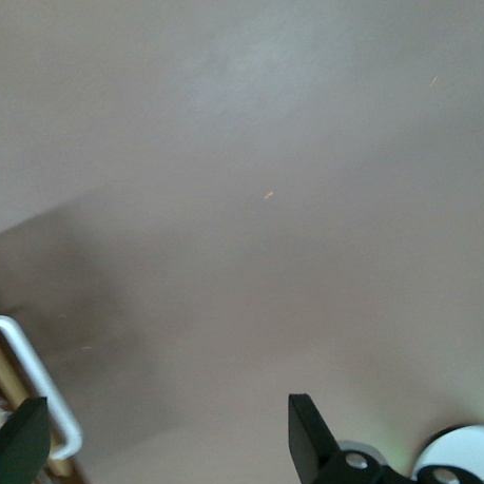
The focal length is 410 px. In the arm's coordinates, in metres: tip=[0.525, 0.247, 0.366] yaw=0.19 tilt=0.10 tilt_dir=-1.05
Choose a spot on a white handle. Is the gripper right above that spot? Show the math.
White handle: at (14, 332)
Spot straight below the gripper: (174, 240)
Error right in the picture: about -0.154 m
Error up in the picture: about -0.061 m
Picture right, in the arm's axes = (cos(yaw), sin(yaw)) = (cos(0.19), sin(0.19)) = (0.982, 0.189)
Picture up, in the arm's axes = (-sin(yaw), cos(yaw)) = (-0.189, 0.982)
Move = error right * picture right + error up * picture up = -0.154 * (0.982, 0.189) + (-0.061) * (-0.189, 0.982) = (-0.140, -0.089) m
Target = tip + move = (0.525, 0.247) + (-0.140, -0.089) = (0.385, 0.158) m
Length of the move = sqrt((-0.140)^2 + (-0.089)^2) = 0.166 m
Lined up (within 0.02 m)? 0.166 >= 0.02, so no
